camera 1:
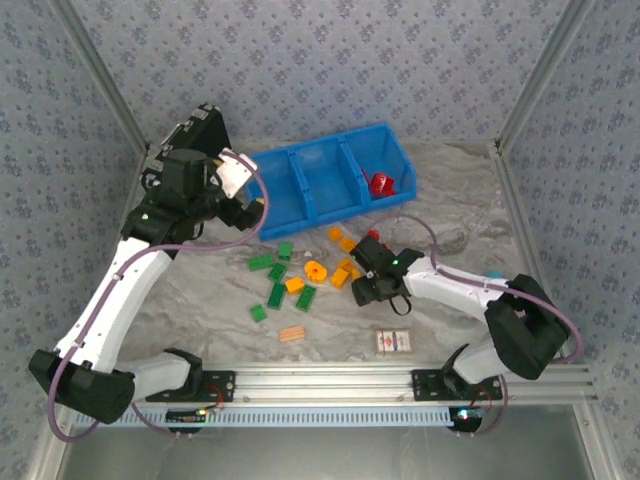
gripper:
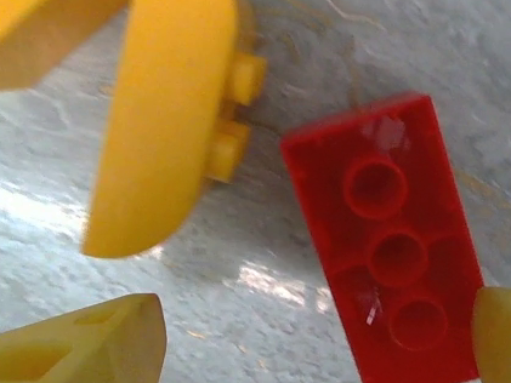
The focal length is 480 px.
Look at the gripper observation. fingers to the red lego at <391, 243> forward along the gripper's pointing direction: 13 mm
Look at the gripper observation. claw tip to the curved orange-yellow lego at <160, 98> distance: 51 mm
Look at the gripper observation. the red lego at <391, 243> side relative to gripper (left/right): right
